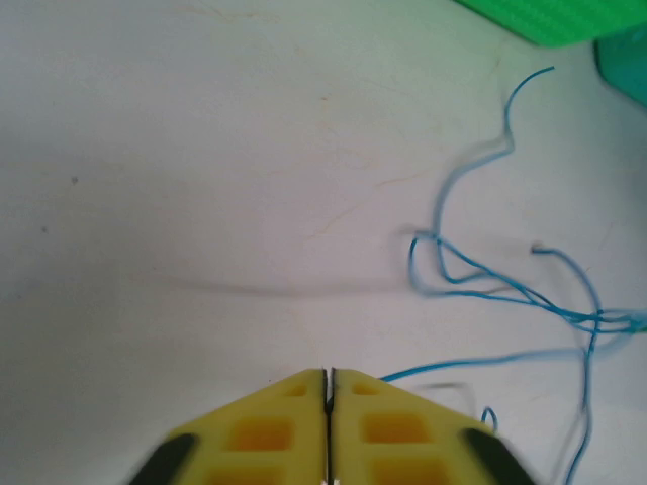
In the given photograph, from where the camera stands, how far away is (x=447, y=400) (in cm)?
19.0

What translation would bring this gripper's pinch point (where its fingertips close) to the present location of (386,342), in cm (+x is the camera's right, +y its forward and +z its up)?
(2.6, 7.8, -0.8)

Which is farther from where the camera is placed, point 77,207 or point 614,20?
point 614,20

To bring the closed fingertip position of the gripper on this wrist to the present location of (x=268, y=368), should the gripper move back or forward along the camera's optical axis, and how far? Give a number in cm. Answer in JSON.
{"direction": "forward", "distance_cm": 4.8}

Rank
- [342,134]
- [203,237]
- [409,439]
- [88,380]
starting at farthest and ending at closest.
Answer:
[342,134] → [203,237] → [88,380] → [409,439]

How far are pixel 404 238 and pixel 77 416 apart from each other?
0.14 metres

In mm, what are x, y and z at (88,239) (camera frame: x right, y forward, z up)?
(-69, 116, 1)

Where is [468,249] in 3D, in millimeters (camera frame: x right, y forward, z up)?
(76, 209, -4)

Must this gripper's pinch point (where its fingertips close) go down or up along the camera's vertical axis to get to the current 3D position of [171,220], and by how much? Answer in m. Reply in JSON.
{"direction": "up", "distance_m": 0.042}

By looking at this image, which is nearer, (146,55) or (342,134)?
(146,55)

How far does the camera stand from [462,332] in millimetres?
199

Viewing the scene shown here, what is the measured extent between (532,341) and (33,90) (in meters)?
0.26

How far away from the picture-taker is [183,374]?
126 millimetres

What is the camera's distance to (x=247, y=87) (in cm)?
15.0

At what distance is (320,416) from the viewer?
6.9cm

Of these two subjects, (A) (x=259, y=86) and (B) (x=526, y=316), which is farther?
(B) (x=526, y=316)

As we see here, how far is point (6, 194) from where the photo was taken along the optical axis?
10.7cm

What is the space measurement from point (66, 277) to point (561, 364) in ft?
0.88

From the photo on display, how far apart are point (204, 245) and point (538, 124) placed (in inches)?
9.39

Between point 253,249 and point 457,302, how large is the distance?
0.367 ft

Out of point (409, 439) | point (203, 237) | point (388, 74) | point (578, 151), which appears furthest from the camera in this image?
point (578, 151)

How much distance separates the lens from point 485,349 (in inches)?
8.17

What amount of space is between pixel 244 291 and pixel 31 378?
64 mm

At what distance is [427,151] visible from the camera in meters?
0.20

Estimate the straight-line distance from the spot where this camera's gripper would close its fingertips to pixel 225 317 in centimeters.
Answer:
5.5

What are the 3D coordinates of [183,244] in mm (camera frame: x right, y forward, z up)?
(-46, 131, -1)

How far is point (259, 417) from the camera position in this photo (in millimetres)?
72
